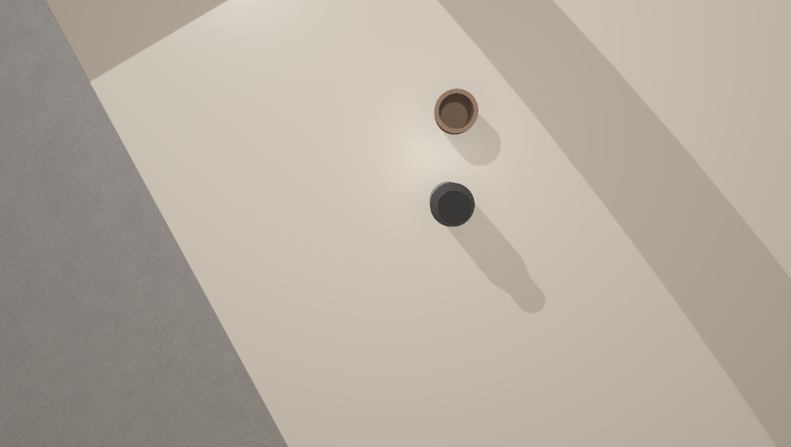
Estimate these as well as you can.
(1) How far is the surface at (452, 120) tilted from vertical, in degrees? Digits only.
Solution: 90
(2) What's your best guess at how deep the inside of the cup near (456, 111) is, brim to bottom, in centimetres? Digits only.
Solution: 4
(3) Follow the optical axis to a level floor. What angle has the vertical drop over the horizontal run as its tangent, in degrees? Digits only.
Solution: 83
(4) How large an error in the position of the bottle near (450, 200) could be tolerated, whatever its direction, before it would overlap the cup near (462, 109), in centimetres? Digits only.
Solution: 5
